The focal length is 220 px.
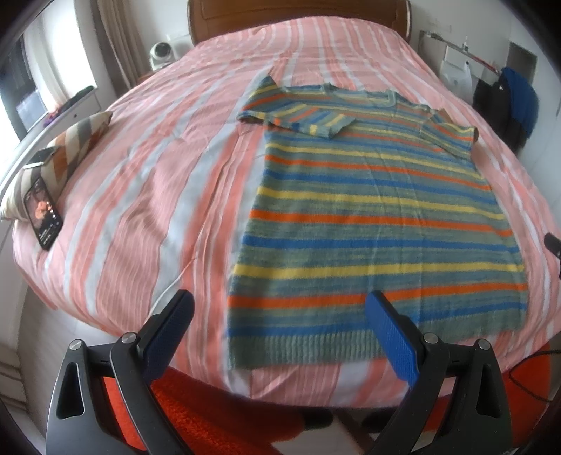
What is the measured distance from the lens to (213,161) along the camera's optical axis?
269 mm

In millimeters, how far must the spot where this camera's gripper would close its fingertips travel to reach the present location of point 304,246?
69

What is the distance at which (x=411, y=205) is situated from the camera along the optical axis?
0.677ft

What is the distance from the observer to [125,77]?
4.179 feet

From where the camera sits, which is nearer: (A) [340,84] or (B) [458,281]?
(B) [458,281]

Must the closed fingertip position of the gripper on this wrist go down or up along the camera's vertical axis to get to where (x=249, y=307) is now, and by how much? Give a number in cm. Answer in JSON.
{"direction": "down", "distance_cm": 2.9}

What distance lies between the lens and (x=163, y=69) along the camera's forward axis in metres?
0.809

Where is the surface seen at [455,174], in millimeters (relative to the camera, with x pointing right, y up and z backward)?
(265, 85, -233)

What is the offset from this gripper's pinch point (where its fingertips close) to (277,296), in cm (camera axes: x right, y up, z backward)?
(0.0, -1.9, -4.6)

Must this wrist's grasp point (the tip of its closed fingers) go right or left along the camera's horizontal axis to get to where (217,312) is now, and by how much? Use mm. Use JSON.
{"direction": "left", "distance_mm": 52}

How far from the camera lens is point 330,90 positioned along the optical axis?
1.335 ft

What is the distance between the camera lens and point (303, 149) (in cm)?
26.4

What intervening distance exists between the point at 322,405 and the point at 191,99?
61.3 cm

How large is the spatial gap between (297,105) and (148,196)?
299 mm

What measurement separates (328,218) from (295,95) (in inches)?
13.21

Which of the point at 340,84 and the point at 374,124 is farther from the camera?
the point at 340,84

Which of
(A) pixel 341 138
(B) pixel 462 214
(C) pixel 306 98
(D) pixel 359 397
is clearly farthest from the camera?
(C) pixel 306 98

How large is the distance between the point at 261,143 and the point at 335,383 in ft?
0.980

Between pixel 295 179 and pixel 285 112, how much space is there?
17.8cm

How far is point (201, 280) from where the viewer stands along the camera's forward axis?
18.6 cm

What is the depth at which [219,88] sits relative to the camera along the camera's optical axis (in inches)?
17.31

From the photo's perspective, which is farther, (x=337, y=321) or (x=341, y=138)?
(x=341, y=138)

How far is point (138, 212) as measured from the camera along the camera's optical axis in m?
0.230

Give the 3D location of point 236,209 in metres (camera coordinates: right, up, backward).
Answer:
(-0.042, 0.023, -0.220)

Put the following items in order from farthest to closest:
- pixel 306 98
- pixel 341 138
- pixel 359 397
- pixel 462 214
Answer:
pixel 306 98, pixel 341 138, pixel 462 214, pixel 359 397

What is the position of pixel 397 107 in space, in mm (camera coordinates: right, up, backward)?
(260, 269, -360)

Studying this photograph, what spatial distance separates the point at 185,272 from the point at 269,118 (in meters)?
0.250
